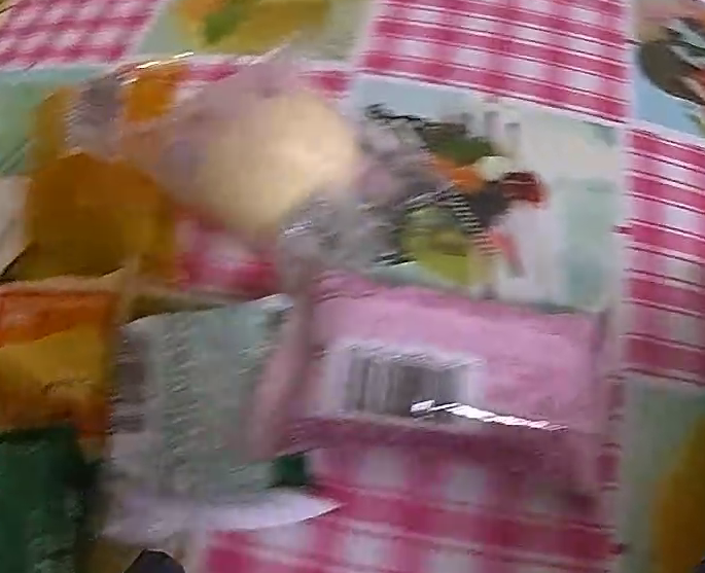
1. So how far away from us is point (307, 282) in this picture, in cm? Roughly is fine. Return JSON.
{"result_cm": 19}
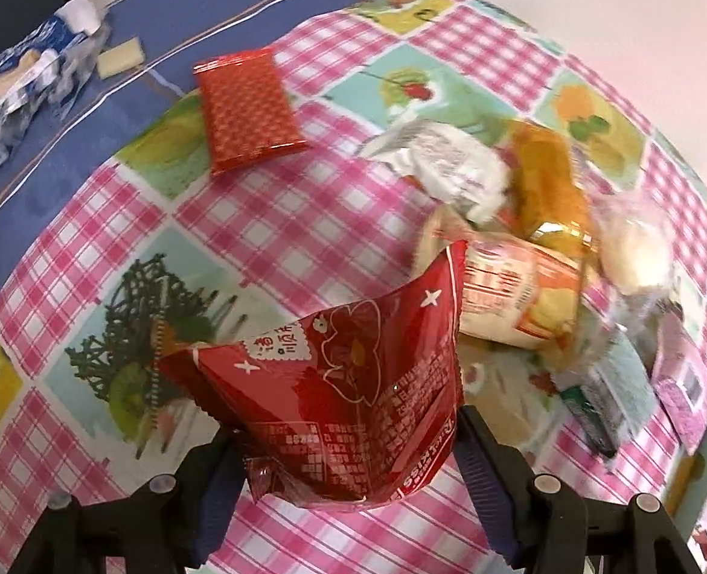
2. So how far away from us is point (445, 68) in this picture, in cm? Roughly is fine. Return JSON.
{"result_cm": 26}
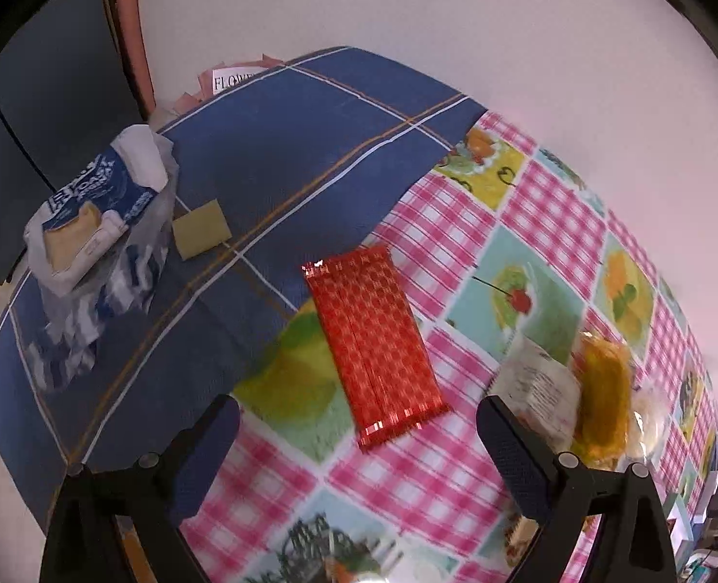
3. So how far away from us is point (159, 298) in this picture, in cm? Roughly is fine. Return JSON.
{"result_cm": 17}
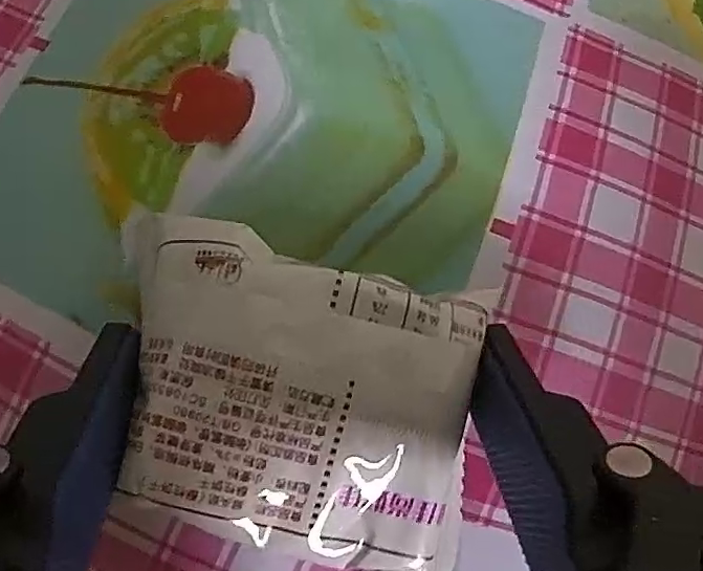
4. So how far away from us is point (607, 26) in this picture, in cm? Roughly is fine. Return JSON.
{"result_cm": 15}
